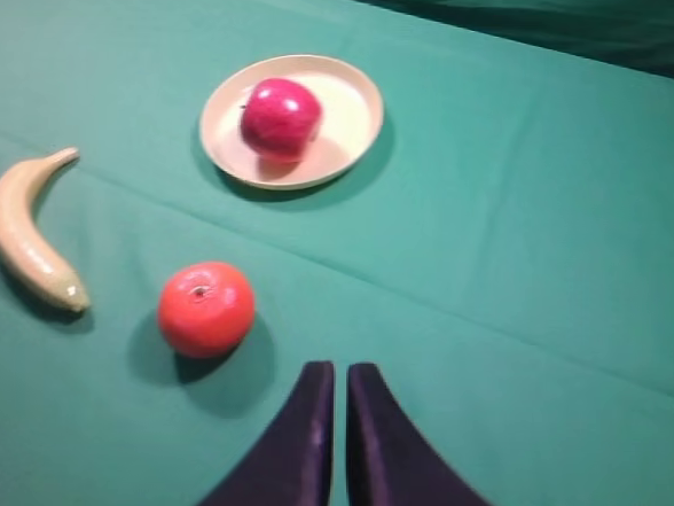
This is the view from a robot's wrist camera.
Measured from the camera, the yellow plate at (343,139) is 575 mm away.
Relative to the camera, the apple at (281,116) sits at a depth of 501 mm.
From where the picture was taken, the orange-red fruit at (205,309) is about 418 mm away.
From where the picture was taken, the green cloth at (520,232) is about 507 mm away.
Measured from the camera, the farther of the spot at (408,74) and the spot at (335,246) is the spot at (408,74).
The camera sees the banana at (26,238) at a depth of 497 mm.
